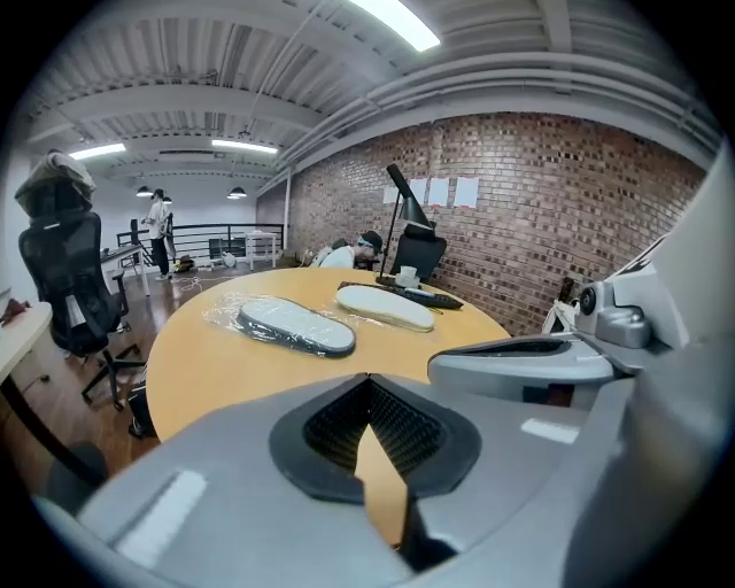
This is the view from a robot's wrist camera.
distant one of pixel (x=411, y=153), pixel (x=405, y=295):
pixel (x=411, y=153)
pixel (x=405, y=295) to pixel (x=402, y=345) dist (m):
0.26
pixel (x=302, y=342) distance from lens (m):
0.30
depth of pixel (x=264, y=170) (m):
4.24
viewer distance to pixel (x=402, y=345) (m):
0.36
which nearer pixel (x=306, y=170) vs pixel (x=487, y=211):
pixel (x=487, y=211)
